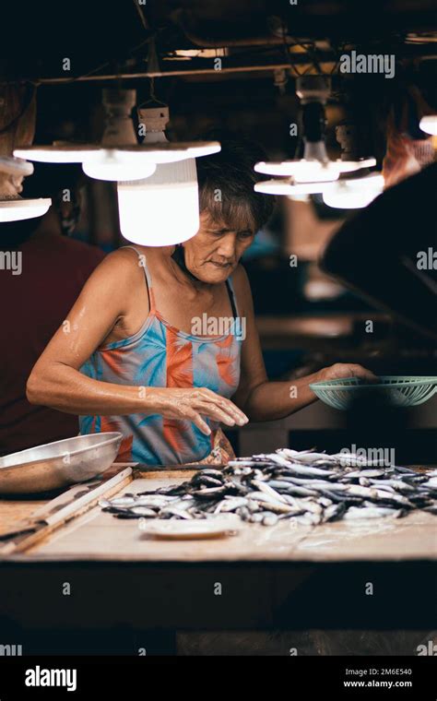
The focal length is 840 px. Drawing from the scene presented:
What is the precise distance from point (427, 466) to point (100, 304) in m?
1.60

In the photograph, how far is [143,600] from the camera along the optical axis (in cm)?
230

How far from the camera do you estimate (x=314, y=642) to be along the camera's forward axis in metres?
2.58

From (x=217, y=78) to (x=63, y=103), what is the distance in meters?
1.00

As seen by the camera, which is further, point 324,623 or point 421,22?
point 421,22

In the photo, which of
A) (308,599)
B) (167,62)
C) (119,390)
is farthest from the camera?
(167,62)

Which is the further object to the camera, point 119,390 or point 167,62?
point 167,62

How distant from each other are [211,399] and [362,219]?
1146mm

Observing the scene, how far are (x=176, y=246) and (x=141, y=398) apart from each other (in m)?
0.91

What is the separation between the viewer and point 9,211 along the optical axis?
309 cm

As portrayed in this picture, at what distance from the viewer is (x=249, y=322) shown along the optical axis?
14.4 ft

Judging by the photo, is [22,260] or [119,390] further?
[22,260]

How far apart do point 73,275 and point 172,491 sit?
1.88 meters

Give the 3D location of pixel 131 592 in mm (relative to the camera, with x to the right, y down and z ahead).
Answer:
(-237, 659, 2293)

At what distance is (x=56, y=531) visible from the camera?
2.59 m

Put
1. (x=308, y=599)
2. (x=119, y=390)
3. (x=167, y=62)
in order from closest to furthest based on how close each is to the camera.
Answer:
1. (x=308, y=599)
2. (x=119, y=390)
3. (x=167, y=62)

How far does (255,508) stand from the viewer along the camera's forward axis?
8.88ft

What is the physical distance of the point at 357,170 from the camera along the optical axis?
12.5ft

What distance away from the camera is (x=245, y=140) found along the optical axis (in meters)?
4.00

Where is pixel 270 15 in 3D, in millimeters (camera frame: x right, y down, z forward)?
(184, -1183, 2971)

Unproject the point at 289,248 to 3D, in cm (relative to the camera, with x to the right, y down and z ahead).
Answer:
(63, -90, 747)

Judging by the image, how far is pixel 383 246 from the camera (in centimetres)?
239

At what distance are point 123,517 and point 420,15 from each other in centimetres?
201
